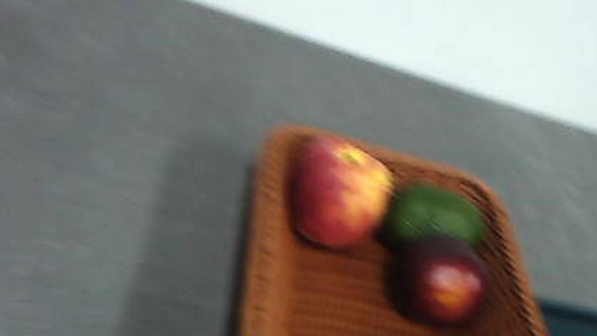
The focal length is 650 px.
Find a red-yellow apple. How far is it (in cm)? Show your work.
Location: (340, 190)
Opposite edges: (321, 244), (354, 146)
Apparent size = √((354 − 321)² + (244 − 146)²) = 103 px
Real size ≈ 7.3 cm
Distance = focal length × real size / apparent size = 650 × 7.3 / 103 = 46.1 cm
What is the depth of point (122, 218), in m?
0.439
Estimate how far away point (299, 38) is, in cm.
73.9
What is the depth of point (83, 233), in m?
0.417
